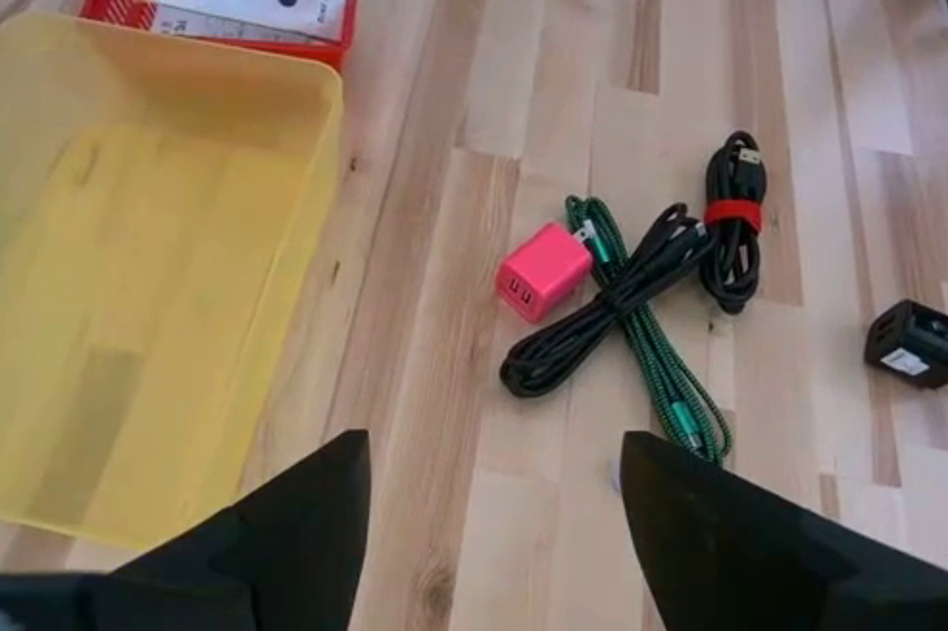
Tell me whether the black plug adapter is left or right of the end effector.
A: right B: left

A

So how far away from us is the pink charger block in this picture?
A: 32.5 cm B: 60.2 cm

A

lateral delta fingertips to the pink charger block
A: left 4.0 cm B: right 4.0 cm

B

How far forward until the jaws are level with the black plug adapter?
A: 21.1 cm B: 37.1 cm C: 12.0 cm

A

